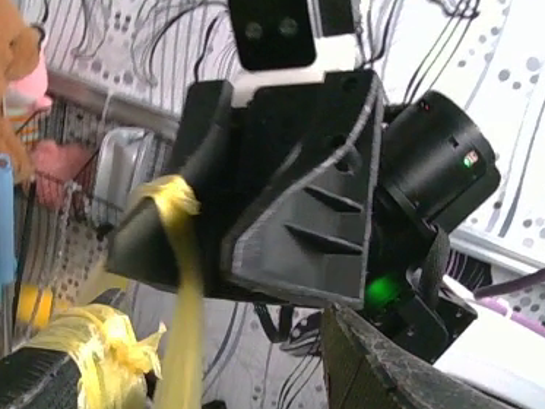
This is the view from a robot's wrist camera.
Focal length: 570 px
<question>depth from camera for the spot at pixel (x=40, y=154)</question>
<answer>30.4 in</answer>
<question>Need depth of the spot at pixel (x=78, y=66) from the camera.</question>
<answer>34.4 in</answer>
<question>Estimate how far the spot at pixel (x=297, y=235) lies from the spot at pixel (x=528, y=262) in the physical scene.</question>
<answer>25.2 in</answer>
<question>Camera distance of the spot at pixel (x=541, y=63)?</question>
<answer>27.4 in</answer>
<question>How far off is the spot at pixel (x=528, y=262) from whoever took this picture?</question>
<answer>29.9 in</answer>
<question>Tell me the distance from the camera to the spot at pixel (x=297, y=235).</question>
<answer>8.3 in</answer>
